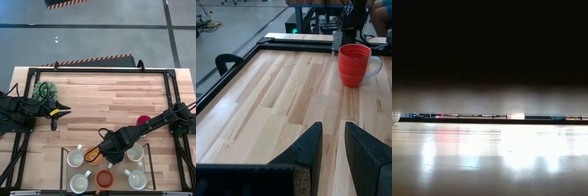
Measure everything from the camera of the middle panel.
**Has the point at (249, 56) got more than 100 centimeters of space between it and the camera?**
No.

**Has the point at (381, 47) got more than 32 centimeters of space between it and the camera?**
Yes.

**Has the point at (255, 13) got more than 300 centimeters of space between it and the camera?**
Yes.

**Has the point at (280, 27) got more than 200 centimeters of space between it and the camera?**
Yes.

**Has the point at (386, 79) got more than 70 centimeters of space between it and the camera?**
No.

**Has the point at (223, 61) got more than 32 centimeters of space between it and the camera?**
Yes.

